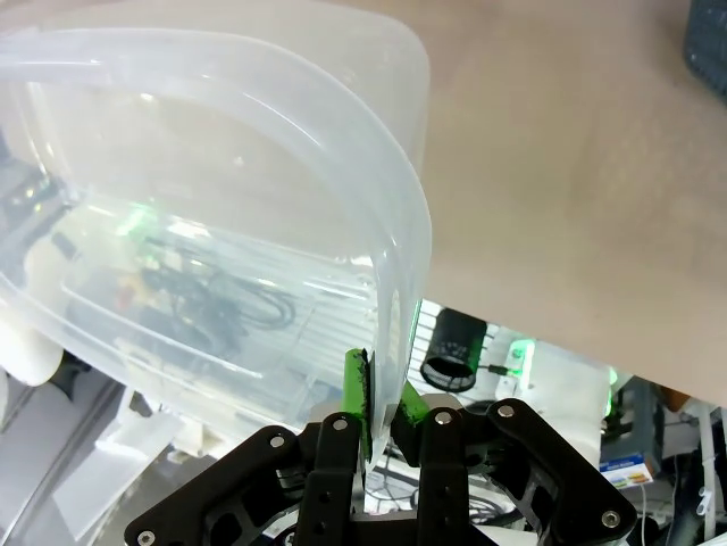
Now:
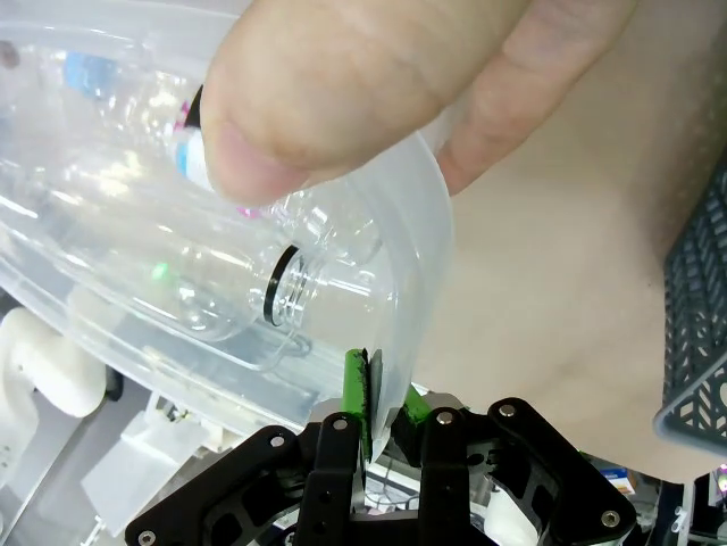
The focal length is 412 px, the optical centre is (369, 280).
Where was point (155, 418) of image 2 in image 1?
[128, 417]
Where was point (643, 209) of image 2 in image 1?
out of view
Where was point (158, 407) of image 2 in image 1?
[131, 405]
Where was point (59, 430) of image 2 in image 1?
[41, 458]
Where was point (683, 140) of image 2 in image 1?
out of view
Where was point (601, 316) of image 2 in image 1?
[633, 132]
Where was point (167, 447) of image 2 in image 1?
[139, 444]
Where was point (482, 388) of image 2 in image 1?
[503, 278]
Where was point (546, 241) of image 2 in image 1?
[556, 35]
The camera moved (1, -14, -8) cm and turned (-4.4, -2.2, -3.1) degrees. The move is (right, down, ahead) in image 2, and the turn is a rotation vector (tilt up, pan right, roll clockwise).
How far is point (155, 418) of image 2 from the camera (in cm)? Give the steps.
In image 1: (128, 417)
Lens distortion: too large to triangulate
Estimated depth: about 100.3 cm
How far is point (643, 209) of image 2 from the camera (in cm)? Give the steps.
In image 1: out of view, so can't triangulate
Estimated depth: about 22.6 cm
